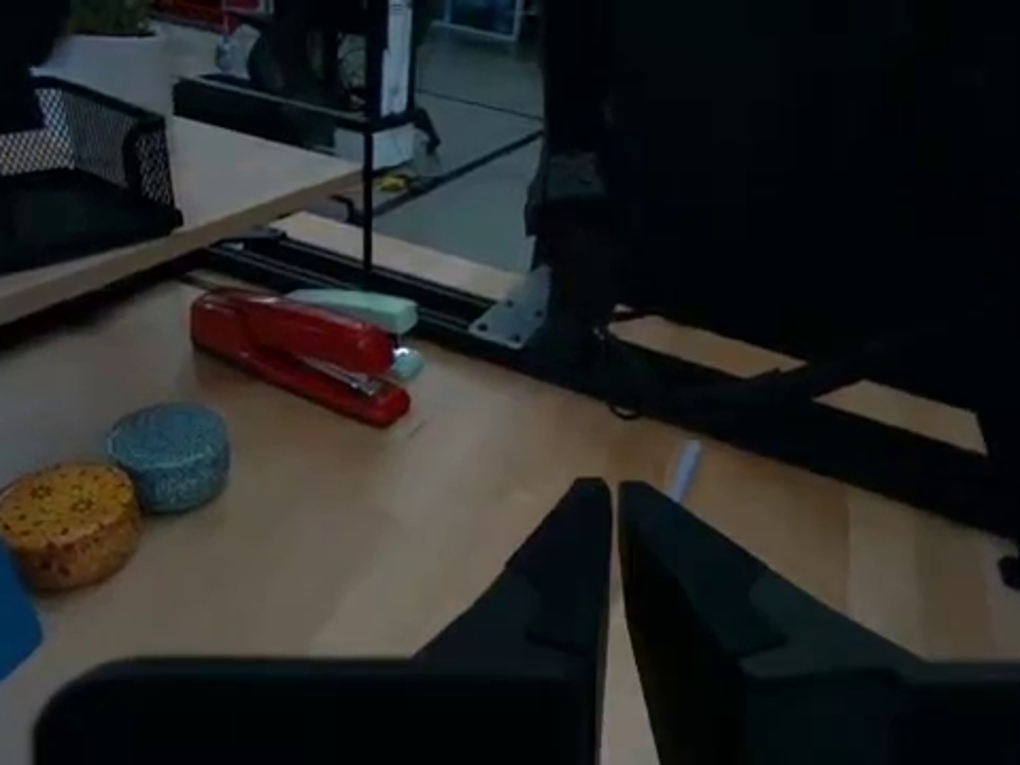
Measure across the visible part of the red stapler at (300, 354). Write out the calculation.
Real size ≈ 6.4 cm
Endpoints: (288, 387), (319, 308)
Apparent size = √((319 - 288)² + (387 - 308)²) = 85 px
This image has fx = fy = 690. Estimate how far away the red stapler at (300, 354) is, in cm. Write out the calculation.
Distance from the camera = focal length × real size / apparent size = 690 × 6.4 / 85 = 52.0 cm
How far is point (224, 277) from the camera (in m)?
0.651
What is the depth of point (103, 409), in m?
0.466
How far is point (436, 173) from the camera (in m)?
3.434
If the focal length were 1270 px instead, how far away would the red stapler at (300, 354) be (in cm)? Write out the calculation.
Distance from the camera = focal length × real size / apparent size = 1270 × 6.4 / 85 = 95.6 cm
